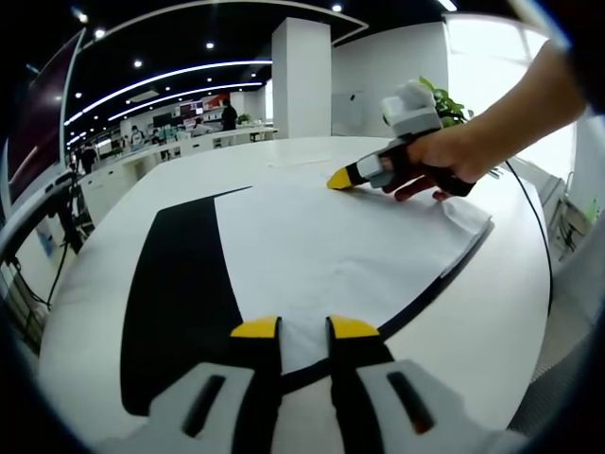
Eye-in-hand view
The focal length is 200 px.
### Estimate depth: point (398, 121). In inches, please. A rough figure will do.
8

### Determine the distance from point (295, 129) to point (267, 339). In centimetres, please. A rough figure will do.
293

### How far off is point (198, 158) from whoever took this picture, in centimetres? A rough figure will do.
70

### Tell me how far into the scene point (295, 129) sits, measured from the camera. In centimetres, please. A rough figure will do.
262

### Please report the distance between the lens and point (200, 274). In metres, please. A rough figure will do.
0.16

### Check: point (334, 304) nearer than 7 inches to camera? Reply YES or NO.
YES.

